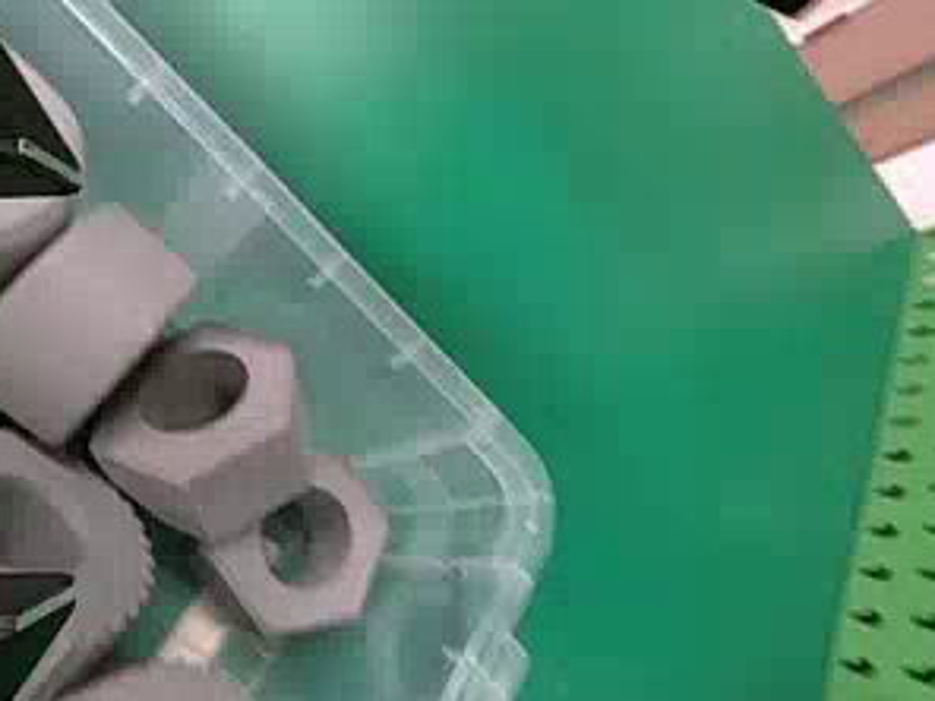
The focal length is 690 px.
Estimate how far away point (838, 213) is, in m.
0.838
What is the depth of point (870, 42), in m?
1.483
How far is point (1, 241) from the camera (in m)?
0.238
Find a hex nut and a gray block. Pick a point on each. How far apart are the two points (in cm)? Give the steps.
Hex nut: pixel (200, 434), depth: about 28.1 cm
Gray block: pixel (64, 333), depth: about 25.1 cm
Difference in the image plane: about 5.8 cm
Depth difference = 28.1 - 25.1 = 3.0 cm
Straight-line distance = sqrt(difference in the image plane^2 + depth difference^2) = sqrt(5.8^2 + 3.0^2) = 6.5 cm
